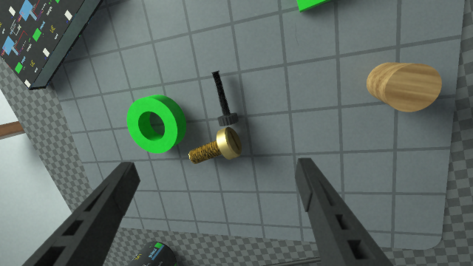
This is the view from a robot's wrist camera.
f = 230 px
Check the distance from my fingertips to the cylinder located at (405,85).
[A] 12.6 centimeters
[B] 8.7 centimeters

[A]

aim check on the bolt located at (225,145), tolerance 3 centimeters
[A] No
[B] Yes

[A]

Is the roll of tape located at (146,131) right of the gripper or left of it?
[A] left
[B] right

[A]

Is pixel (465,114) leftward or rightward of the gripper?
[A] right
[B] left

[A]

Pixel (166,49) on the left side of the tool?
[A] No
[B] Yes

[B]

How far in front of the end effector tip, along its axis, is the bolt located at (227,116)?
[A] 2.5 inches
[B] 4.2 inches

[B]

